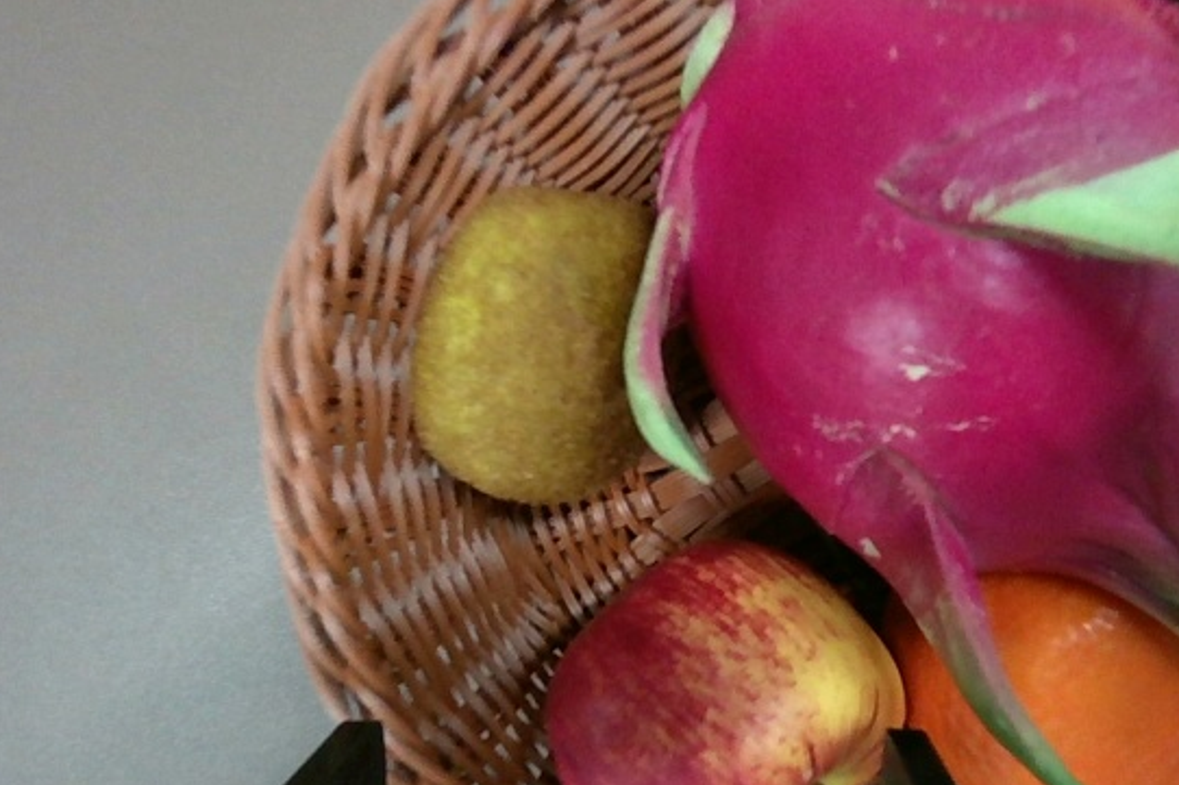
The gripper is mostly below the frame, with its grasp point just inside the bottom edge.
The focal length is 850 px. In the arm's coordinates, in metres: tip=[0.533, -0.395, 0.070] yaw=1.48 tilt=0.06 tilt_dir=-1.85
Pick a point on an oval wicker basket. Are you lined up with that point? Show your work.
Oval wicker basket: at (442, 596)
Spot straight below the gripper: (634, 778)
Gap right in the picture ≈ -0.047 m
Gap up in the picture ≈ 0.029 m
Picture right, in the arm's axes = (cos(yaw), sin(yaw)) = (cos(1.48), sin(1.48)) = (0.091, 0.996)
Picture up, in the arm's axes = (-sin(yaw), cos(yaw)) = (-0.996, 0.091)
Move = gap right · picture right + gap up · picture up = -0.047 · (0.091, 0.996) + 0.029 · (-0.996, 0.091) = (-0.033, -0.044) m
Target = tip + move = (0.533, -0.395) + (-0.033, -0.044) = (0.500, -0.439) m
Length of the move = √((-0.033)² + (-0.044)²) = 0.055 m
Lined up (within 0.02 m)? 0.055 ≥ 0.02, so no
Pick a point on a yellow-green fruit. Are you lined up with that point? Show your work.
Yellow-green fruit: at (523, 416)
Spot straight below the gripper: (634, 778)
Gap right in the picture ≈ -0.021 m
Gap up in the picture ≈ 0.070 m
Picture right, in the arm's axes = (cos(yaw), sin(yaw)) = (cos(1.48), sin(1.48)) = (0.091, 0.996)
Picture up, in the arm's axes = (-sin(yaw), cos(yaw)) = (-0.996, 0.091)
Move = gap right · picture right + gap up · picture up = -0.021 · (0.091, 0.996) + 0.070 · (-0.996, 0.091) = (-0.072, -0.015) m
Target = tip + move = (0.533, -0.395) + (-0.072, -0.015) = (0.461, -0.410) m
Length of the move = √((-0.072)² + (-0.015)²) = 0.074 m
Lined up (within 0.02 m)? 0.074 ≥ 0.02, so no
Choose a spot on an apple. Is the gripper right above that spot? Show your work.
Apple: at (721, 709)
Spot straight below the gripper: (634, 778)
Gap right in the picture ≈ 0.017 m
Gap up in the picture ≈ 0.018 m
Picture right, in the arm's axes = (cos(yaw), sin(yaw)) = (cos(1.48), sin(1.48)) = (0.091, 0.996)
Picture up, in the arm's axes = (-sin(yaw), cos(yaw)) = (-0.996, 0.091)
Move = gap right · picture right + gap up · picture up = 0.017 · (0.091, 0.996) + 0.018 · (-0.996, 0.091) = (-0.016, 0.019) m
Target = tip + move = (0.533, -0.395) + (-0.016, 0.019) = (0.517, -0.376) m
Length of the move = √((-0.016)² + 0.019²) = 0.025 m
Lined up (within 0.02 m)? 0.025 ≥ 0.02, so no
